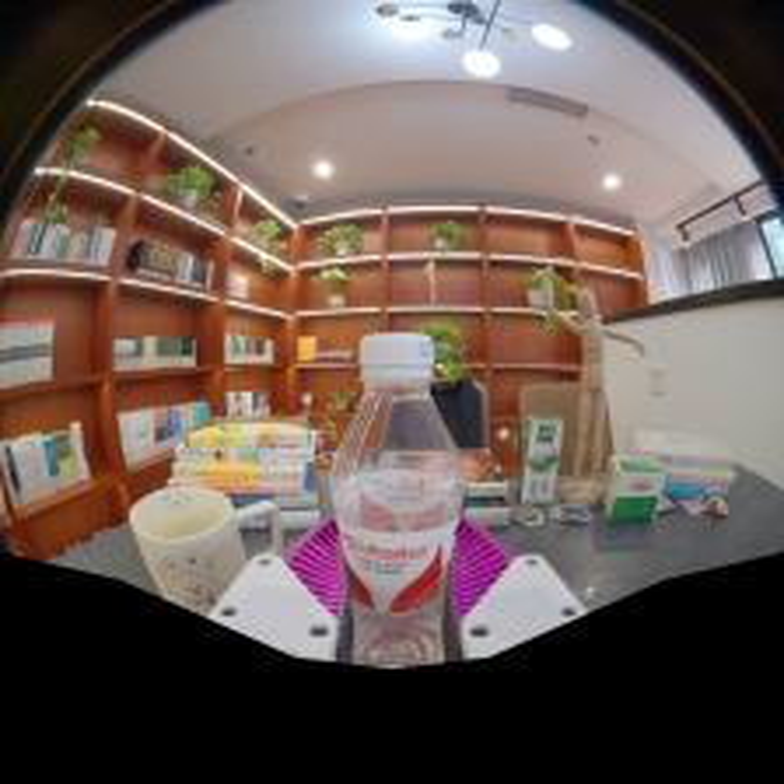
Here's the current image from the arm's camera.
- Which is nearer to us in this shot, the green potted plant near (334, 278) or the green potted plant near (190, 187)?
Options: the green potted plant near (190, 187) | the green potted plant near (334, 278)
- the green potted plant near (190, 187)
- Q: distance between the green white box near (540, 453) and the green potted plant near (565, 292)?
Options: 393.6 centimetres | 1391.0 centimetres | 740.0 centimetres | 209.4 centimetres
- 209.4 centimetres
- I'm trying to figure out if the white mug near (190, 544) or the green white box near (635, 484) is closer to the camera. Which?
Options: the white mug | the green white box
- the white mug
